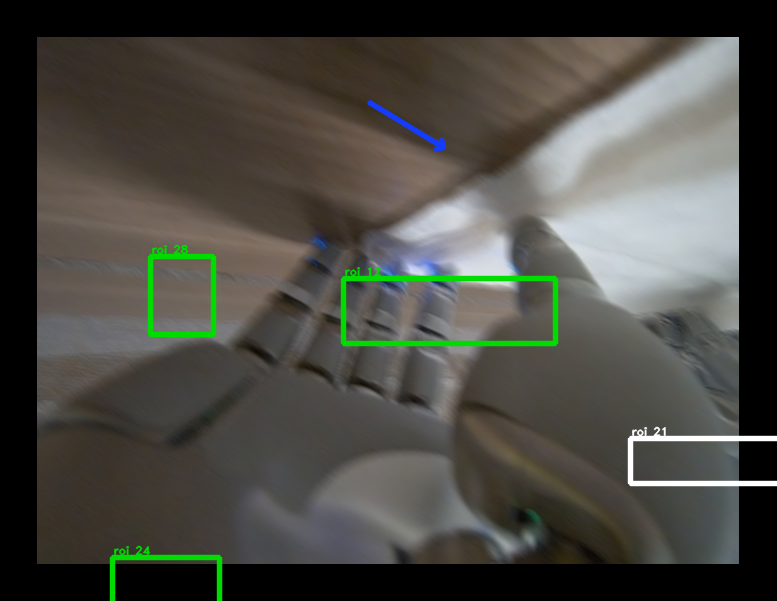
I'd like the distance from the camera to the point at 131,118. about 0.094 m
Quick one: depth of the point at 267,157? about 0.111 m
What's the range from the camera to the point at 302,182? about 0.125 m
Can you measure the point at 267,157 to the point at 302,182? about 0.016 m
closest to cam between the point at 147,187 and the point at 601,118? the point at 601,118
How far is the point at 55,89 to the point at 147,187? about 0.045 m
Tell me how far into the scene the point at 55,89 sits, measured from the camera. about 0.085 m
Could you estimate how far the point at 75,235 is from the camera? about 0.173 m
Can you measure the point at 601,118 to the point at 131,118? about 0.130 m
